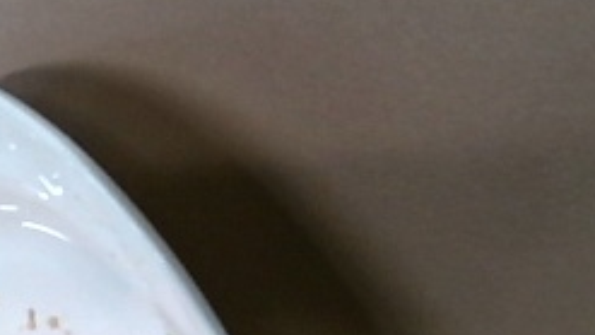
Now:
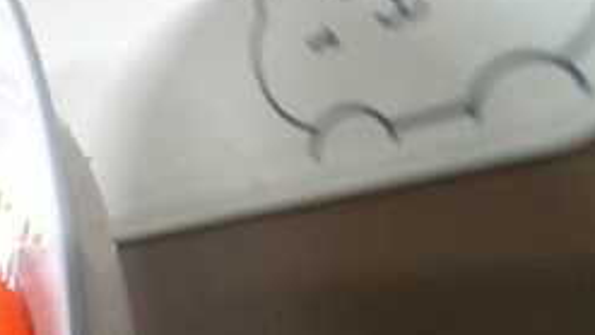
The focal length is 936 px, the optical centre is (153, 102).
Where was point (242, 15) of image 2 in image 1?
out of view
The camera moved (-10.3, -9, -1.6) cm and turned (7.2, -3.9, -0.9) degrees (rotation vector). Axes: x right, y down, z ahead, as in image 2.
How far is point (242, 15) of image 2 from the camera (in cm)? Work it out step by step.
In image 1: out of view, so can't triangulate
Estimated depth ~ 30.1 cm
